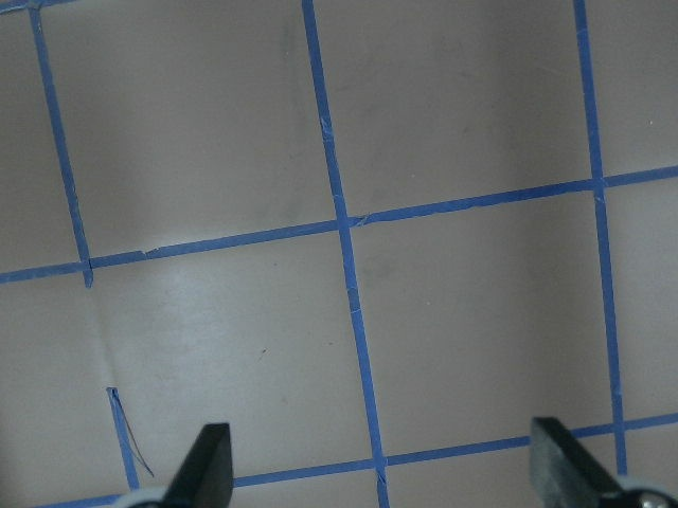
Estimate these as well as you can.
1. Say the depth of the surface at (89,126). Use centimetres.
44.9 centimeters
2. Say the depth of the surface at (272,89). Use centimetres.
44.5 centimeters
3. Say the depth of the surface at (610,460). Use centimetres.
48.8 centimeters
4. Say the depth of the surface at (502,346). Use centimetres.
47.4 centimeters
